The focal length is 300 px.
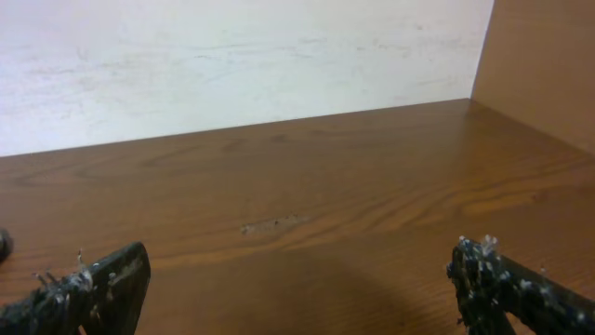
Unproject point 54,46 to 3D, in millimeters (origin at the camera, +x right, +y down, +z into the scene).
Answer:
(-383, -190, 476)

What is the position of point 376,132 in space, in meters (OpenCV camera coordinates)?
(0.150, -0.062, 0.558)

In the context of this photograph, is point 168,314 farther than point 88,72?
No

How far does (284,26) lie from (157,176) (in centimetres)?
33.2

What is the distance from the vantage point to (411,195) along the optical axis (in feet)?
1.284

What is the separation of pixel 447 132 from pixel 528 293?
537mm

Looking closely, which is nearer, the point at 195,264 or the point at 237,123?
the point at 195,264

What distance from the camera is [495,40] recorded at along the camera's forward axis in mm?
605

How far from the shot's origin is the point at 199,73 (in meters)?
0.541

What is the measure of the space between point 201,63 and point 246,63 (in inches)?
3.15

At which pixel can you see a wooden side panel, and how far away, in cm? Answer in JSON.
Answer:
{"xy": [549, 66], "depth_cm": 51.2}

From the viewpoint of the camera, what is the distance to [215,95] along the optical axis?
56.5 centimetres

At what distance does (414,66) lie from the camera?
2.030 feet

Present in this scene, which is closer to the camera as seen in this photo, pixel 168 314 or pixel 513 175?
pixel 168 314

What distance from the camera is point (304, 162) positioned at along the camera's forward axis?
0.477 metres

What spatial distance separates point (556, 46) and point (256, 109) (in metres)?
0.529

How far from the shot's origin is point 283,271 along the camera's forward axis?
30.1cm

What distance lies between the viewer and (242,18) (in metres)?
0.511
